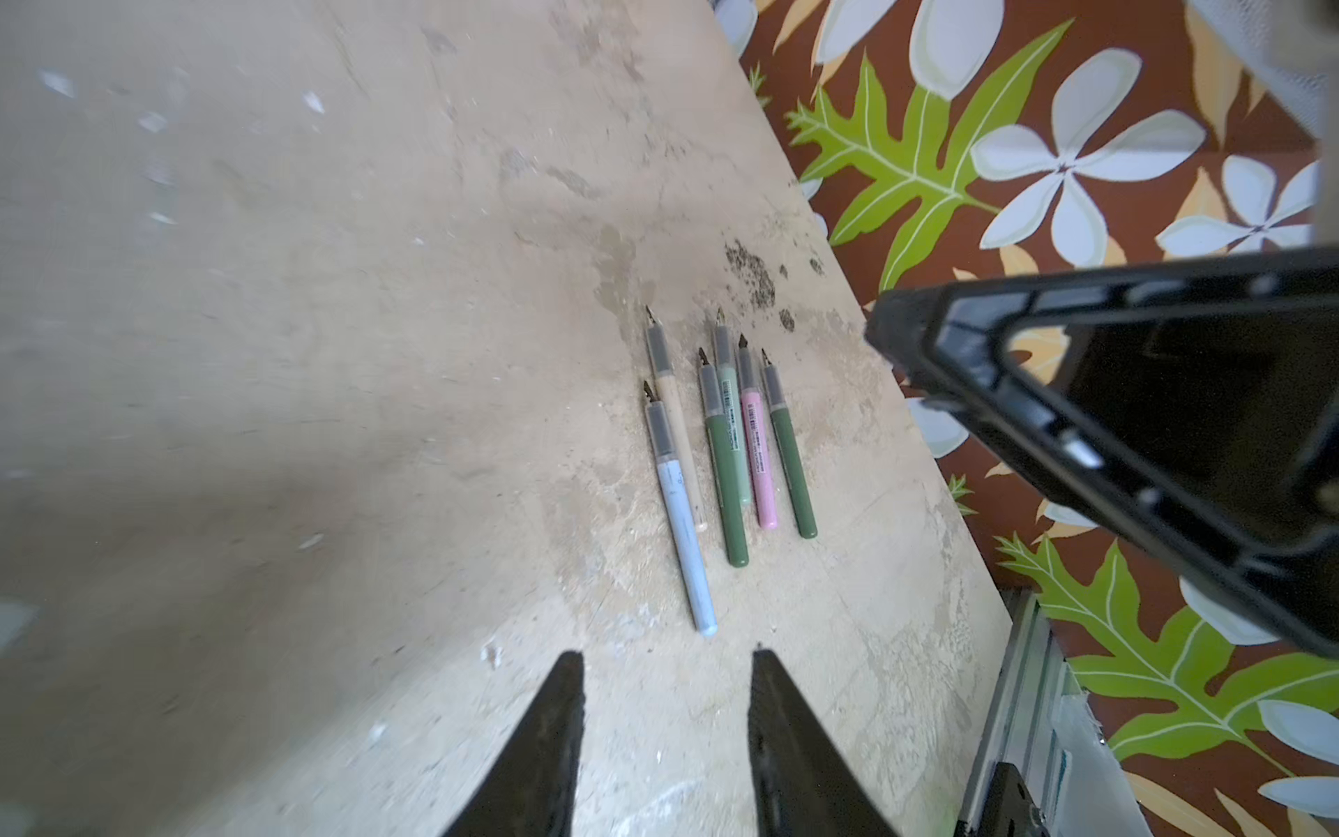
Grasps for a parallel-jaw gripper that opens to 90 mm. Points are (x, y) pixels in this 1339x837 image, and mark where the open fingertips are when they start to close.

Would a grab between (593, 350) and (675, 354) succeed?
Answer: No

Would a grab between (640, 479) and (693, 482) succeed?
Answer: Yes

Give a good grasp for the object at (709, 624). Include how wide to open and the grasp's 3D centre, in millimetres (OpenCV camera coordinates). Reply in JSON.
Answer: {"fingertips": [[644, 477], [689, 468]], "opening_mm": 31, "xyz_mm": [1, 29, 247]}

